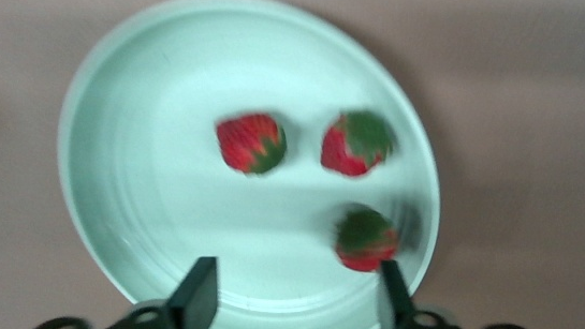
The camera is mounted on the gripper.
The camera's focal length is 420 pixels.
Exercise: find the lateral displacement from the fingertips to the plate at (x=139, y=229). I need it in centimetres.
left: 10.1 cm

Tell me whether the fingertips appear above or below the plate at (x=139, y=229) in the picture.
below

